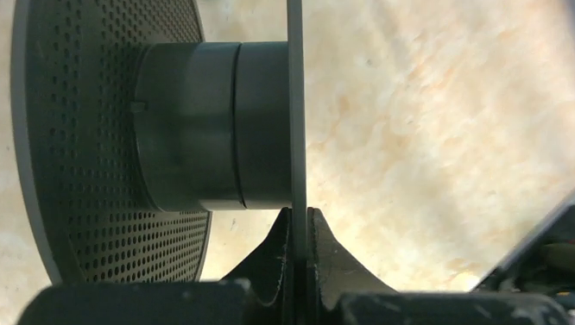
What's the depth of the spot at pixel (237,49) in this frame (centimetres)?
~15.1 cm
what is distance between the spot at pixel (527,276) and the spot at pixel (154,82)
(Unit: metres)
~0.522 m
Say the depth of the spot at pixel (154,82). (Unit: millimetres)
~149 mm
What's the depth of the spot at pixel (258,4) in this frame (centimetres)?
~36.0 cm
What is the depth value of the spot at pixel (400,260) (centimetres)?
~41.0 cm
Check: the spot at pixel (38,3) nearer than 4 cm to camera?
Nope
